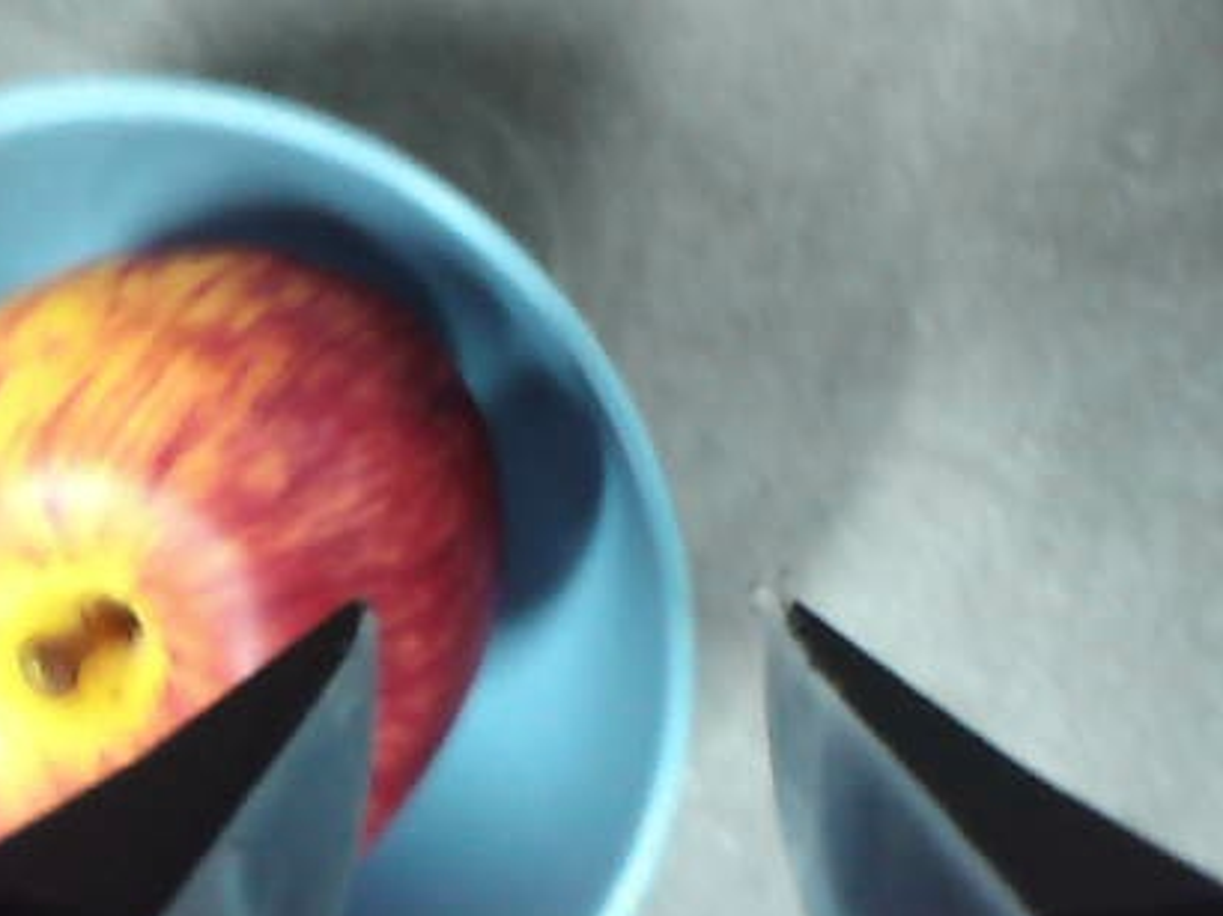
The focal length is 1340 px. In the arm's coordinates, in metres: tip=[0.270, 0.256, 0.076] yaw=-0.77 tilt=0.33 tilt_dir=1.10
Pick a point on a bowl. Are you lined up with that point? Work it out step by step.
Bowl: pixel (633, 529)
Going straight down, the gripper lands at: (609, 556)
Error right in the image ≈ 0.004 m
Error up in the image ≈ 0.006 m
Image right, in the arm's axes = (cos(yaw), sin(yaw)) = (cos(-0.77), sin(-0.77)) = (0.718, -0.696)
Image up, in the arm's axes = (-sin(yaw), cos(yaw)) = (0.696, 0.718)
Move = error right * image right + error up * image up = 0.004 * (0.718, -0.696) + 0.006 * (0.696, 0.718) = (0.007, 0.002) m
New position = tip + move = (0.270, 0.256) + (0.007, 0.002) = (0.277, 0.258) m
Length of the move = sqrt(0.007^2 + 0.002^2) = 0.007 m
Lined up (within 0.02 m)? 0.007 < 0.02, so yes
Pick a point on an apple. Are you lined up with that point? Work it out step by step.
Apple: pixel (174, 541)
Going straight down, the gripper lands at: (609, 556)
Error right in the image ≈ -0.042 m
Error up in the image ≈ 0.008 m
Image right, in the arm's axes = (cos(yaw), sin(yaw)) = (cos(-0.77), sin(-0.77)) = (0.718, -0.696)
Image up, in the arm's axes = (-sin(yaw), cos(yaw)) = (0.696, 0.718)
Move = error right * image right + error up * image up = -0.042 * (0.718, -0.696) + 0.008 * (0.696, 0.718) = (-0.025, 0.035) m
New position = tip + move = (0.270, 0.256) + (-0.025, 0.035) = (0.245, 0.291) m
Length of the move = sqrt((-0.025)^2 + 0.035^2) = 0.043 m
Lined up (within 0.02 m)? 0.043 >= 0.02, so no
